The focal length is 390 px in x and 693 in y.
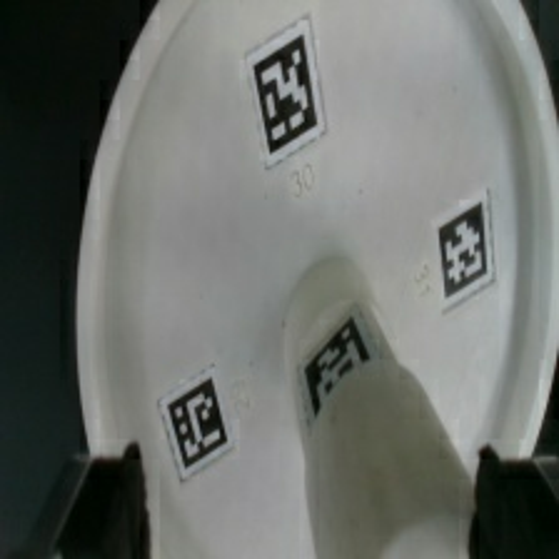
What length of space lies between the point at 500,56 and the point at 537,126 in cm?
2.5

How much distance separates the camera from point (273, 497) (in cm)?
19.0

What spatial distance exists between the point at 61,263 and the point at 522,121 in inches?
7.64

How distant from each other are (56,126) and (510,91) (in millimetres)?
181

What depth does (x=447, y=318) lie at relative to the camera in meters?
0.184

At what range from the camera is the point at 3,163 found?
14.7 centimetres

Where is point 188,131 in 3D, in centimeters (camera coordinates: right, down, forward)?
(-3.7, -3.1, 15.2)

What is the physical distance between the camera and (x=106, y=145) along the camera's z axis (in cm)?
14.4

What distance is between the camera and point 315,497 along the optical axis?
124 mm

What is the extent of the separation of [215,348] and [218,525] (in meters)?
0.052

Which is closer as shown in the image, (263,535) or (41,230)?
(41,230)

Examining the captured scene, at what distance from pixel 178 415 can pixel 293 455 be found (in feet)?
0.178

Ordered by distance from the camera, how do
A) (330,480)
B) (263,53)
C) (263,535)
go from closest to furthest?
(330,480) < (263,53) < (263,535)

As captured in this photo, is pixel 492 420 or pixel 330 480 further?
pixel 492 420

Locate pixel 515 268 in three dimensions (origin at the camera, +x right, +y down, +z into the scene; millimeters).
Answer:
(108, -2, 184)

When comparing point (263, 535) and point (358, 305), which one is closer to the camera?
point (358, 305)

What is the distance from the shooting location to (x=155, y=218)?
156 millimetres

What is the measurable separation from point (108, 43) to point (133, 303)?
5.7cm

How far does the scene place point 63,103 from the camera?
146mm

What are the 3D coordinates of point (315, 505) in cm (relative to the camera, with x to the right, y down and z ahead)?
(1.0, 4.1, 12.4)

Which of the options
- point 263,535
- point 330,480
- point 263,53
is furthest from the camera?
point 263,535

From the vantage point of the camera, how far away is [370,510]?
0.105m

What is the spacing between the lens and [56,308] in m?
0.161
